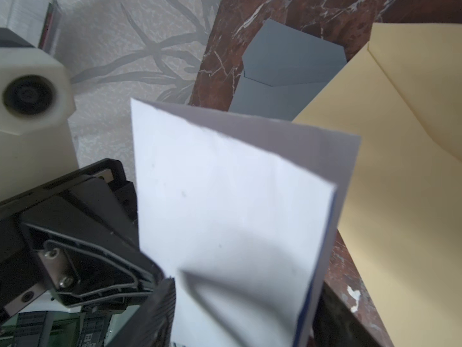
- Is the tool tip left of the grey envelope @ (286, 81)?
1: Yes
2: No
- 1: Yes
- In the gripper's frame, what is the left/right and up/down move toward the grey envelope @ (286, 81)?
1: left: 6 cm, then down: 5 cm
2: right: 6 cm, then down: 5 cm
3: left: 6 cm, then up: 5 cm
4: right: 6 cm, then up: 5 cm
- 4: right: 6 cm, then up: 5 cm
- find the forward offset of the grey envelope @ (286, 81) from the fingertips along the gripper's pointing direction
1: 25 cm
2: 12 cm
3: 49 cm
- 1: 25 cm
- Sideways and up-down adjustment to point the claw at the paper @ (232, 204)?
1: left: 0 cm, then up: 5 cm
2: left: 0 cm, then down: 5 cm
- 1: left: 0 cm, then up: 5 cm
